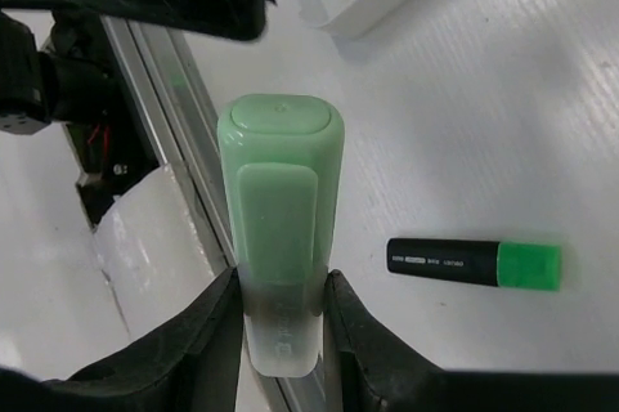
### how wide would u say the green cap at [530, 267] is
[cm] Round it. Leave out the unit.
3

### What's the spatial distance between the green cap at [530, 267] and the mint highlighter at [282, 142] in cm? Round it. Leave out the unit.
24

